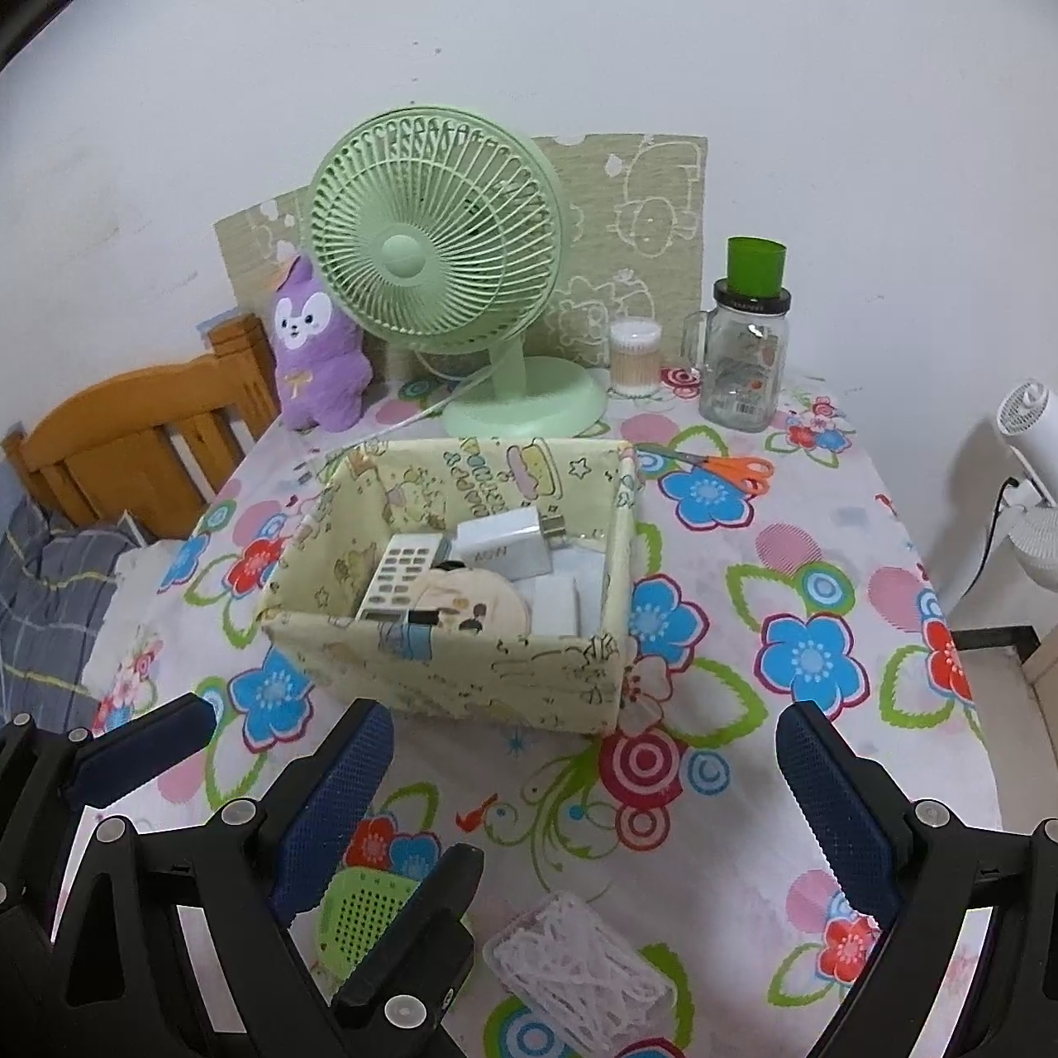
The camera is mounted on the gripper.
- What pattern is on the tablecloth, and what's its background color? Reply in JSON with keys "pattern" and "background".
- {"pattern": "floral with circles", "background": "white"}
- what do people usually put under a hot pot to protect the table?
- A trivet or heat-proof mat
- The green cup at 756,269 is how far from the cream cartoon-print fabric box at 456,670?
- 38.6cm
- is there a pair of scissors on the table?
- Yes, there is.
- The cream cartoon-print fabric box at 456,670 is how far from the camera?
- 23.4cm
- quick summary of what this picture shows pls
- A gripper's view of a table by a white wall, holding a green desk fan, a purple plush toy, a fabric bin of small items, a glass jar mug and a few other household things.
